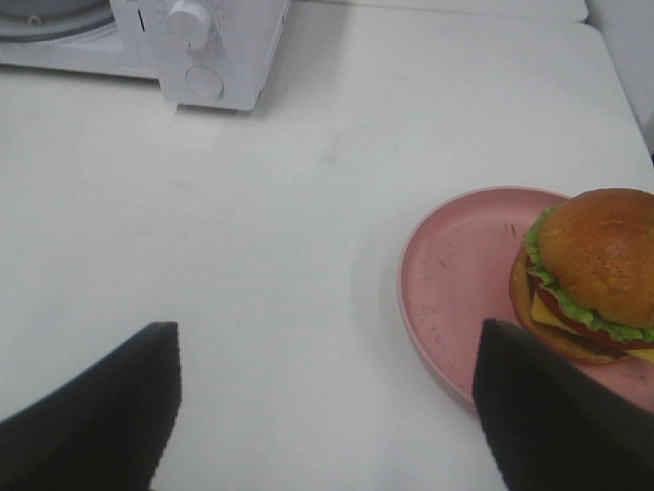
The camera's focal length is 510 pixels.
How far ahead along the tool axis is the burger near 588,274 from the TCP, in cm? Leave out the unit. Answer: 16.8
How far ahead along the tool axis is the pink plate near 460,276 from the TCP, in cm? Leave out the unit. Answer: 26.4
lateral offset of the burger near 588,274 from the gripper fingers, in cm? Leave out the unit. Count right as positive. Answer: 15.7
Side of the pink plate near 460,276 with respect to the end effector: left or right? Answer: right
